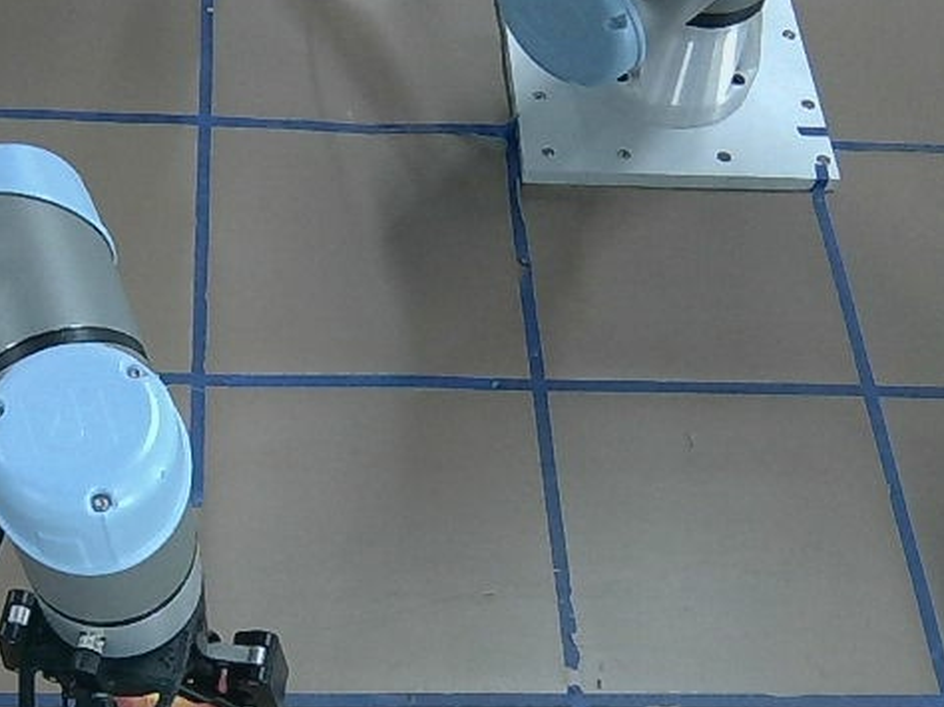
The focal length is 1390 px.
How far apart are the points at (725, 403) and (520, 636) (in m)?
0.245
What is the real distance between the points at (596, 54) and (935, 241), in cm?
34.5
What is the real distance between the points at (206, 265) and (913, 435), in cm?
52.0
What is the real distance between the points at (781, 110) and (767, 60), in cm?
5.0
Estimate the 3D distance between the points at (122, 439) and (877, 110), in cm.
88.6
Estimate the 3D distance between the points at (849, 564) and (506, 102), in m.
0.449
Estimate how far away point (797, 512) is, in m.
0.942
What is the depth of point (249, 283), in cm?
100.9
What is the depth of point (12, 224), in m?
0.560
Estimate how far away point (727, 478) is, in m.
0.951
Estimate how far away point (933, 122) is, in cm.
113.7
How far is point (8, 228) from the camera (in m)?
0.559
